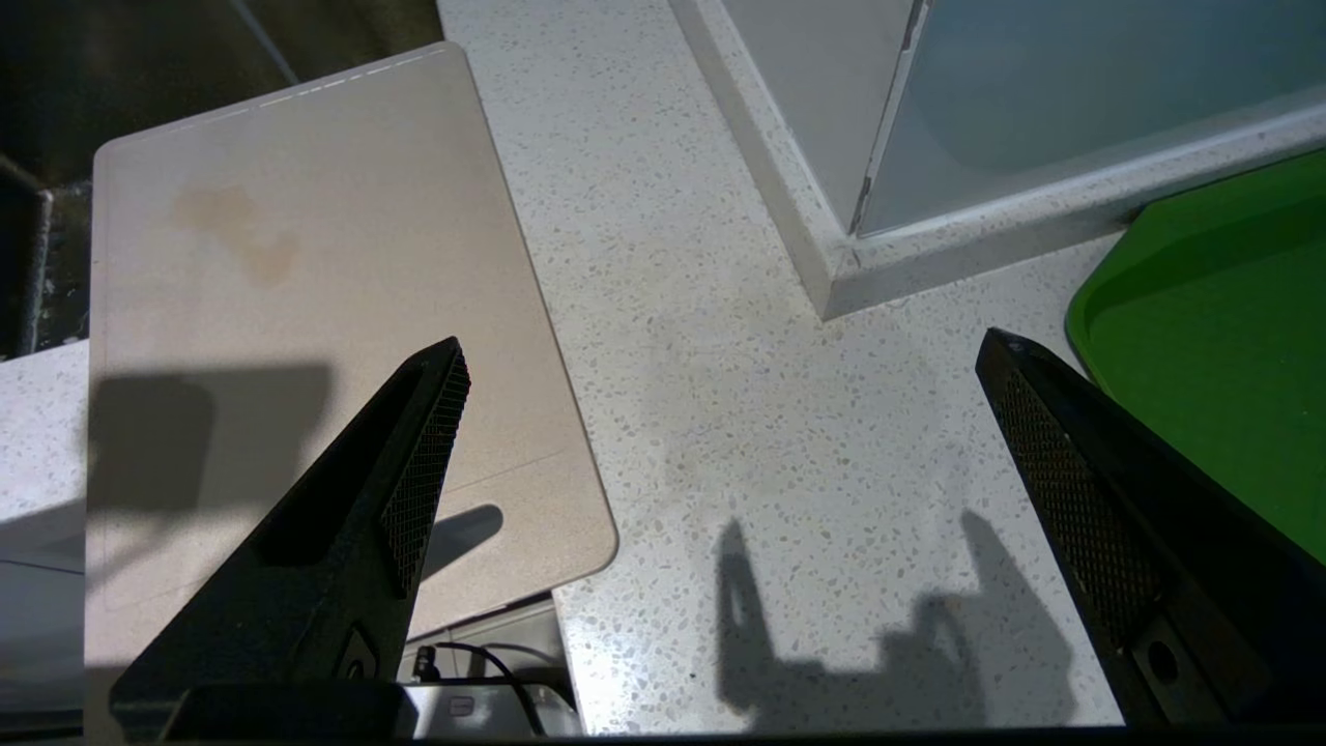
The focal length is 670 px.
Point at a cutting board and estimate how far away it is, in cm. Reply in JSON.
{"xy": [312, 312], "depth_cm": 38.0}
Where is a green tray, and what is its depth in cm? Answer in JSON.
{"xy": [1212, 342], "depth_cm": 33.7}
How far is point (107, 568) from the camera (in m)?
0.324
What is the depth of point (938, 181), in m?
0.310
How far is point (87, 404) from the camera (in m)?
0.361
